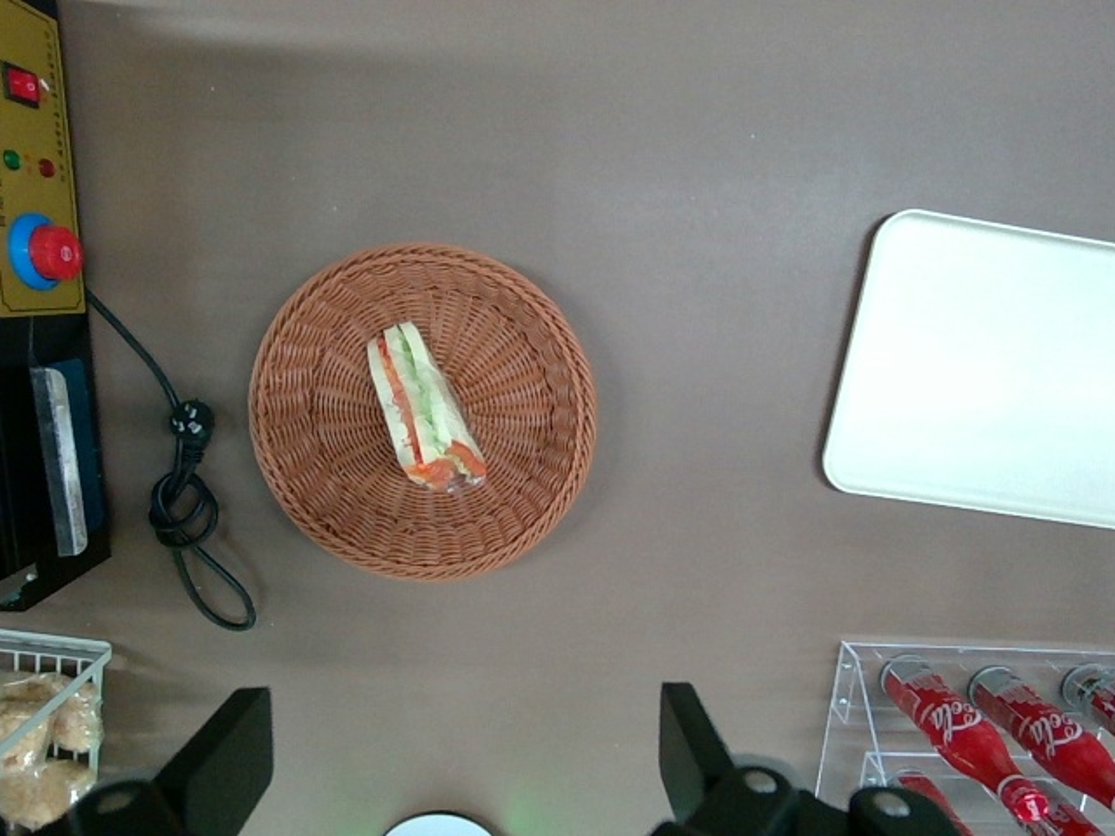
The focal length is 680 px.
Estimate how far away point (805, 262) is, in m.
0.613
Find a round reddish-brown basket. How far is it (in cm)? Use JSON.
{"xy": [500, 340], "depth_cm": 60.3}
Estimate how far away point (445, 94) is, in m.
0.575
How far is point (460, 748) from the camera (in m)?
0.697
